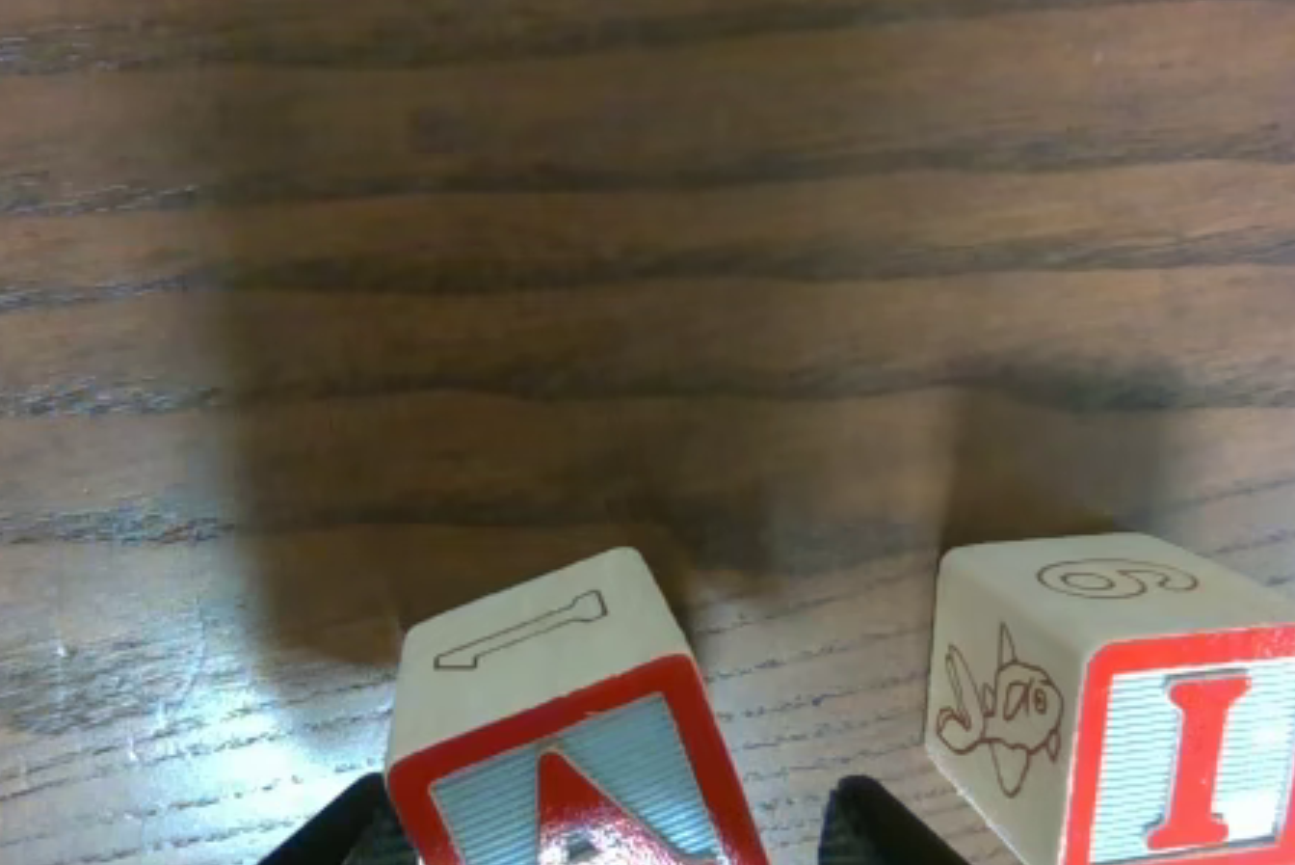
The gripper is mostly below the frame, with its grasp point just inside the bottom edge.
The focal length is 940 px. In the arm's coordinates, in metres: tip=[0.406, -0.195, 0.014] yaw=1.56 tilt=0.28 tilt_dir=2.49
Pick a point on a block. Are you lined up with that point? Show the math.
Block: at (1134, 689)
Spot straight below the gripper: (601, 822)
Offset right in the picture ≈ 0.052 m
Offset up in the picture ≈ 0.016 m
Picture right, in the arm's axes = (cos(yaw), sin(yaw)) = (cos(1.56), sin(1.56)) = (0.011, 1.000)
Picture up, in the arm's axes = (-sin(yaw), cos(yaw)) = (-1.000, 0.011)
Move = offset right · picture right + offset up · picture up = 0.052 · (0.011, 1.000) + 0.016 · (-1.000, 0.011) = (-0.015, 0.052) m
New position = tip + move = (0.406, -0.195) + (-0.015, 0.052) = (0.391, -0.143) m
Length of the move = √((-0.015)² + 0.052²) = 0.054 m
Lined up (within 0.02 m)? 0.054 ≥ 0.02, so no
